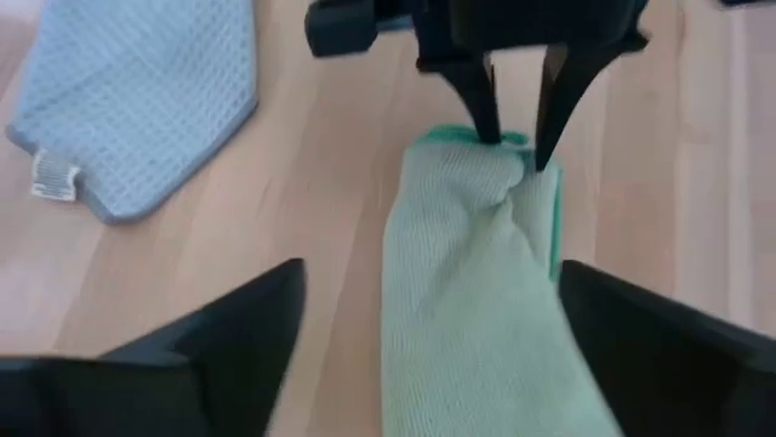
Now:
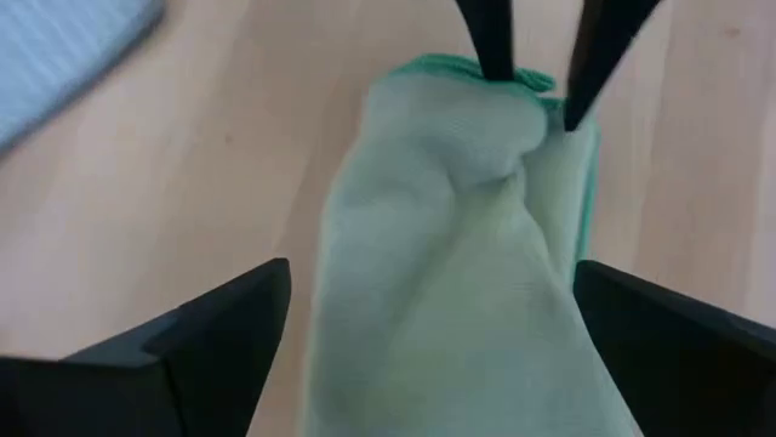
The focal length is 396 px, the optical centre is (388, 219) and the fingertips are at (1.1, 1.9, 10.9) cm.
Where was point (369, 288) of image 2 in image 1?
[418, 282]
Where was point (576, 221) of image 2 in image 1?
[550, 230]
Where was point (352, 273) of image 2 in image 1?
[407, 272]
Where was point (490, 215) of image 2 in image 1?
[492, 228]
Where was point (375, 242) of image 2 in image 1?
[421, 253]
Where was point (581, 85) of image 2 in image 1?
[543, 142]
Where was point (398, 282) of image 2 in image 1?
[438, 279]
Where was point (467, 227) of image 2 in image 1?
[477, 236]
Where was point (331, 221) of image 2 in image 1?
[391, 236]
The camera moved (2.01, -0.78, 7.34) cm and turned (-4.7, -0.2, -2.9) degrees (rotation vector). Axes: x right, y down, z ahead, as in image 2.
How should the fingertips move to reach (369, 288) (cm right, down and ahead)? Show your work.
In image 1: (418, 282)
Lens distortion: small
With the camera's turn undone = (418, 282) rotated by (4.7, 0.2, 2.9) degrees = (417, 251)
Parallax in x = 417 - 369 = 48 px
Pixels from centre = 417 - 388 = 29 px
Depth = (focal length · move right - pixels from centre · move ahead) / parallax = (396 · 2.01 - 29 · 7.34) / 48 = (795.96 - 212.86) / 48 = 583.1 / 48 = 12.1 cm
Right of the camera = (x - centre x) · depth / focal length = (369 - 388) · 12.1 / 396 = -0.6 cm
Down from the camera = (y - centre y) · depth / focal length = (288 - 219) · 12.1 / 396 = 2.1 cm
Offset = (right, down, depth) - fingertips = (-0.6, 2.1, 12.1) - (1.1, 1.9, 10.9) = (-1.7, 0.2, 1.2) cm
Would closing now pinch that exact spot? maybe
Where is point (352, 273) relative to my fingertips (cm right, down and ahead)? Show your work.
In image 1: (407, 272)
Lens distortion: small
With the camera's turn undone = (407, 272) rotated by (4.7, 0.2, 2.9) degrees = (406, 240)
Parallax in x = 406 - 352 = 54 px
Pixels from centre = 406 - 388 = 18 px
Depth = (focal length · move right - pixels from centre · move ahead) / parallax = (396 · 2.01 - 18 · 7.34) / 54 = (795.96 - 132.12) / 54 = 663.84 / 54 = 12.3 cm
Right of the camera = (x - centre x) · depth / focal length = (352 - 388) · 12.3 / 396 = -1.1 cm
Down from the camera = (y - centre y) · depth / focal length = (273 - 219) · 12.3 / 396 = 1.7 cm
Offset = (right, down, depth) - fingertips = (-1.1, 1.7, 12.3) - (1.1, 1.9, 10.9) = (-2.2, -0.2, 1.4) cm
Would closing now pinch that exact spot? maybe
